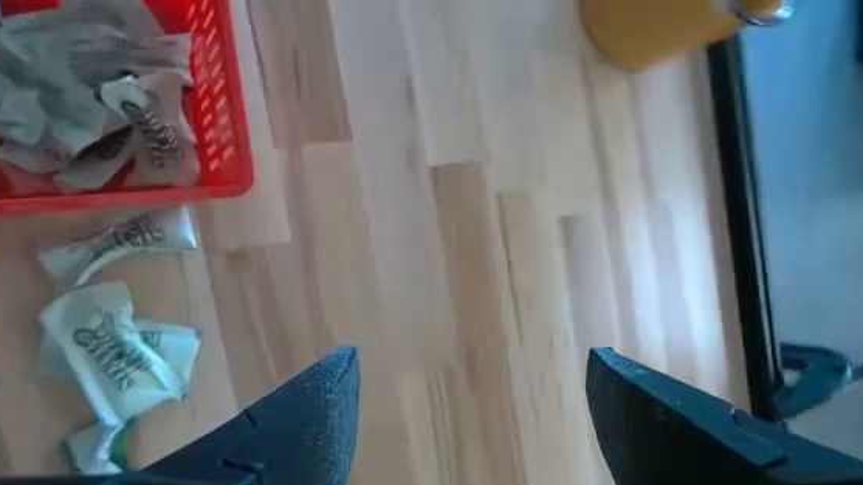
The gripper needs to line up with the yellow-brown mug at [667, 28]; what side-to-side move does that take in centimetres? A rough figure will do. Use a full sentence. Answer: I need to move sideways to line up with the yellow-brown mug at [667, 28], and the move is 14 centimeters right.
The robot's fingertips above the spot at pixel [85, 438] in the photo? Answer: Yes.
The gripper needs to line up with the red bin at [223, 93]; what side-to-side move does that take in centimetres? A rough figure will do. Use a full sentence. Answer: I need to move sideways to line up with the red bin at [223, 93], and the move is 10 centimeters left.
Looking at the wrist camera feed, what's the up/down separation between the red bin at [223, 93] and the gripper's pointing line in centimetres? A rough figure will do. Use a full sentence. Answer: According to the wrist camera, the red bin at [223, 93] sits relative to the claw's center line at 6 centimeters up.
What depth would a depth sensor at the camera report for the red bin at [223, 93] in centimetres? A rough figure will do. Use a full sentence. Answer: The depth at the red bin at [223, 93] is 21 centimeters.
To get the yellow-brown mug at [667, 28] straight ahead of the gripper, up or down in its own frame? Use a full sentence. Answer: For pointing at the yellow-brown mug at [667, 28], the required vertical shift in the end effector's frame is up.
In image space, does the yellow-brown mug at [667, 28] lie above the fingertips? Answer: Yes.
